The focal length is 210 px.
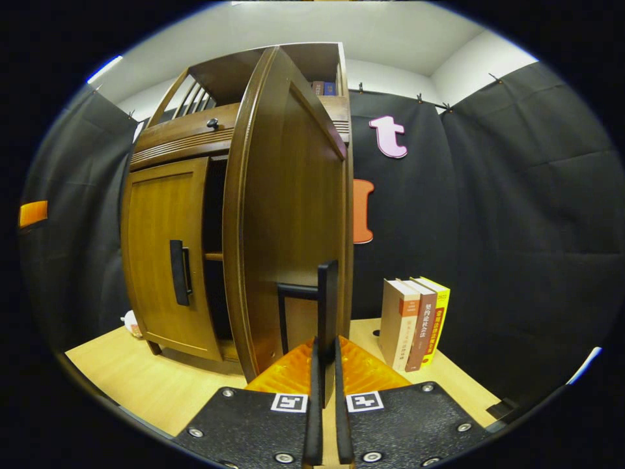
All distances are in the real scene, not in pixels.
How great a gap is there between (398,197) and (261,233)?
90.7cm

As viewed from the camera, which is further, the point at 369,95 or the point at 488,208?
the point at 369,95

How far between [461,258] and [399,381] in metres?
1.07

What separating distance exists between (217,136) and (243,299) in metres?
0.40

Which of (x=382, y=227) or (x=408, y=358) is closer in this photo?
(x=408, y=358)

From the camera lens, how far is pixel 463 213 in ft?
2.85

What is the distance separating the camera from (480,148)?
2.343 feet

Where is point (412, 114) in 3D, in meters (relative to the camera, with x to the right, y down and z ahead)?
(0.584, -0.827, 0.944)

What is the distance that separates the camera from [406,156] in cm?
91.8

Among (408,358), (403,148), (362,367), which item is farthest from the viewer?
(403,148)

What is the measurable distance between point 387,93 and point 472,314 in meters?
1.51

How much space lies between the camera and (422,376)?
0.36 metres

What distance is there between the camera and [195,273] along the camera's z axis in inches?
14.58

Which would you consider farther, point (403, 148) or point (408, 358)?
point (403, 148)

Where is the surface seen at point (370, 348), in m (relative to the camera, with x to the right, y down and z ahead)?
(0.191, 0.435, 0.579)

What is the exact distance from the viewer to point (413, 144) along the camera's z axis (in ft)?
3.03

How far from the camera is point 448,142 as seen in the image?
923mm

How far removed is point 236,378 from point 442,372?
552 millimetres

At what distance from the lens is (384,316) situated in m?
0.57

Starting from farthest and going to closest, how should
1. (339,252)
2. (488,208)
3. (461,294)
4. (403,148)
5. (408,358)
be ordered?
(403,148), (461,294), (488,208), (408,358), (339,252)

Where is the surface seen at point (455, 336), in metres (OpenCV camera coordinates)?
(0.728, 0.594, 0.757)

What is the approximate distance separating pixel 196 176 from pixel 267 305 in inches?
14.31

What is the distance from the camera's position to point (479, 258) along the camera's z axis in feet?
2.41
